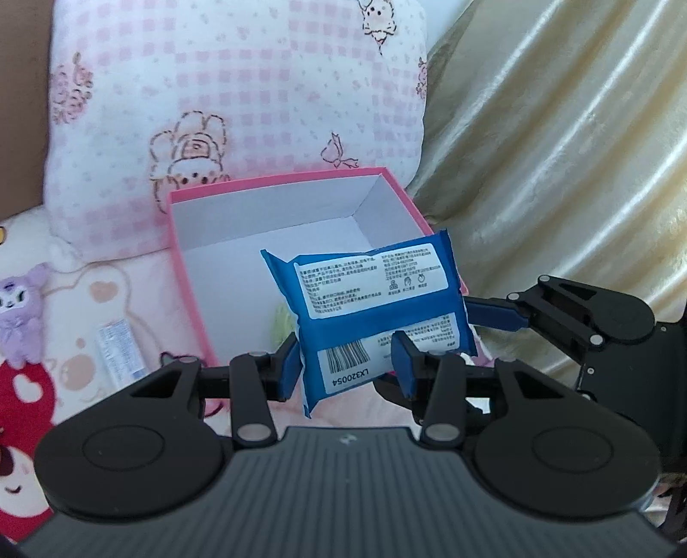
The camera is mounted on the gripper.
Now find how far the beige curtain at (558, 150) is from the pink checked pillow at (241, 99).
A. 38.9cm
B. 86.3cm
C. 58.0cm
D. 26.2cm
C.
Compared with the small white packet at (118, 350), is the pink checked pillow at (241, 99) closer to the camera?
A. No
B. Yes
A.
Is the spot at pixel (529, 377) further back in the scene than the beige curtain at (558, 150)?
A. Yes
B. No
B.
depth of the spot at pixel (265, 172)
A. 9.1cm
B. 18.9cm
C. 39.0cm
C.
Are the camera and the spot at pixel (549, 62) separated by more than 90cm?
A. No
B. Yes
A.
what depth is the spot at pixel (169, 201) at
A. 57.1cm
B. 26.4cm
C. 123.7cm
B.
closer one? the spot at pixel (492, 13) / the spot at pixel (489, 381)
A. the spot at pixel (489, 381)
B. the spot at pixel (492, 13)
A.
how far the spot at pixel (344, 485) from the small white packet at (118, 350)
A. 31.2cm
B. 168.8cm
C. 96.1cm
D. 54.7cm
A.
